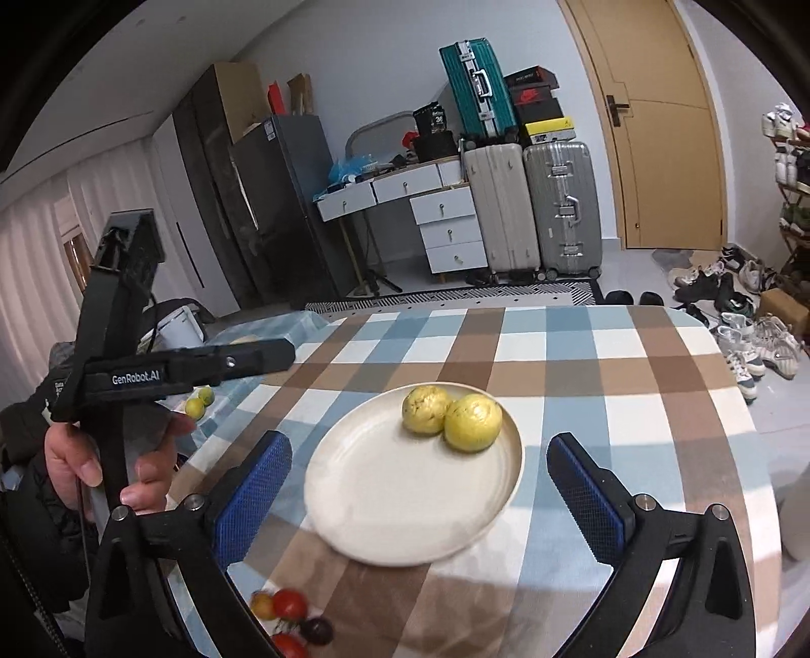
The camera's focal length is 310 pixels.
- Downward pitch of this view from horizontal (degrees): 26
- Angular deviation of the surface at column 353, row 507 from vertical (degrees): 86
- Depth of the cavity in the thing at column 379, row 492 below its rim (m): 0.022
